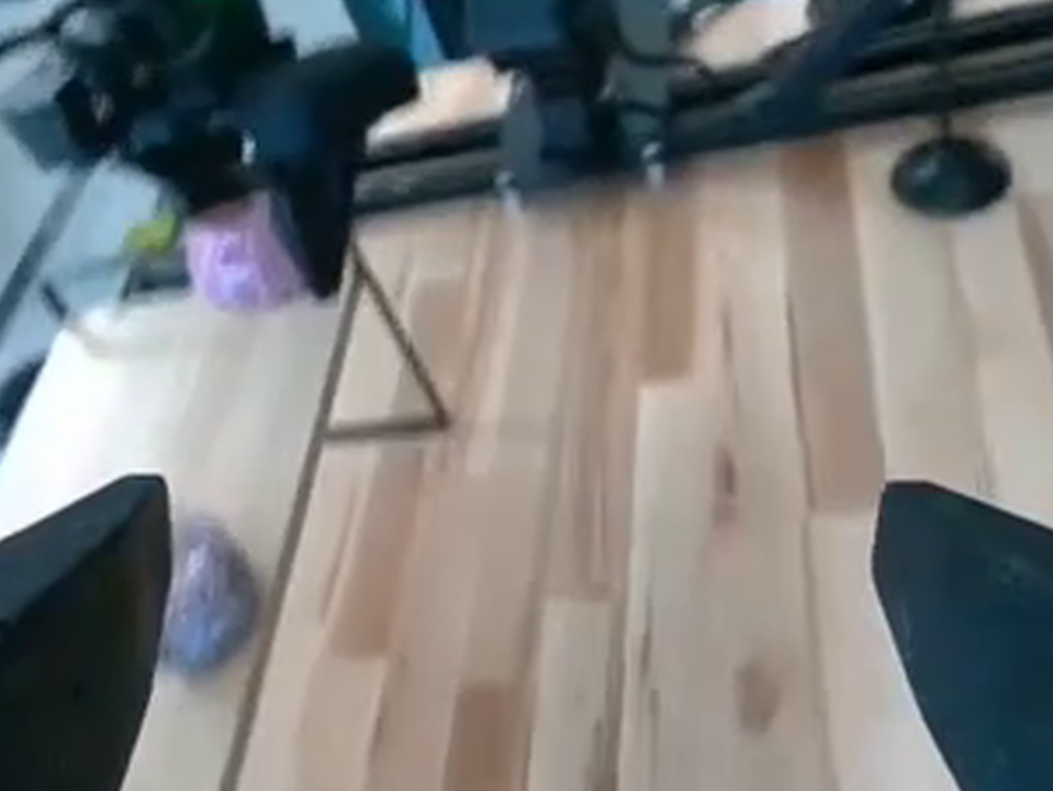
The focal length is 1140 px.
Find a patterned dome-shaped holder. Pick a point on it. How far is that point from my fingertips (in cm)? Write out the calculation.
Where the fingertips would meet: pixel (522, 548), depth ≈ 11.0 cm
Patterned dome-shaped holder: pixel (211, 586), depth ≈ 46.5 cm
Ahead = object depth - fingertip depth = 46.5 - 11.0 = 35.5 cm
Right of the fingertips ≈ -9.4 cm
Down from the fingertips ≈ 7.8 cm
Distance = √(ahead² + right² + down²) = √(35.5² + (-9.4)² + 7.8²) = 37.5 cm
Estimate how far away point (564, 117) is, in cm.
82.2
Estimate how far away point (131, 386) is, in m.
0.617
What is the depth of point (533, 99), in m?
0.877
